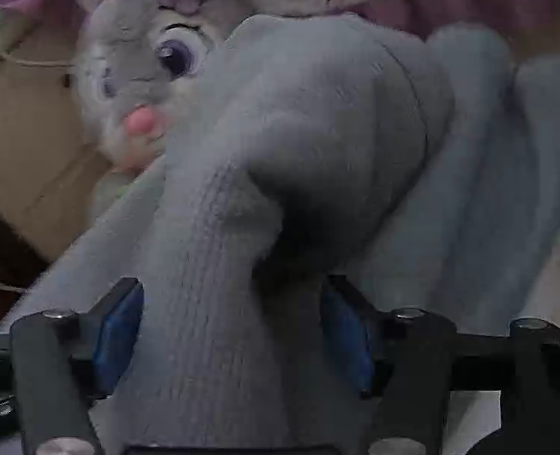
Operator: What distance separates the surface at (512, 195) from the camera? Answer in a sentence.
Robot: The surface at (512, 195) sits about 18.8 cm away.
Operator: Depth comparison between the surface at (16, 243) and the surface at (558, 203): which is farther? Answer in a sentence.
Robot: I'd go with the surface at (16, 243).
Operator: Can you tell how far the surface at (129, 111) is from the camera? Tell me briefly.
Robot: Somewhere near 53.5 cm.
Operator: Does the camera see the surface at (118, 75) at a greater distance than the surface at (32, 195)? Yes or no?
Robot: no
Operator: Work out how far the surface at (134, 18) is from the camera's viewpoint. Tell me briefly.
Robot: 52.5 cm, roughly.
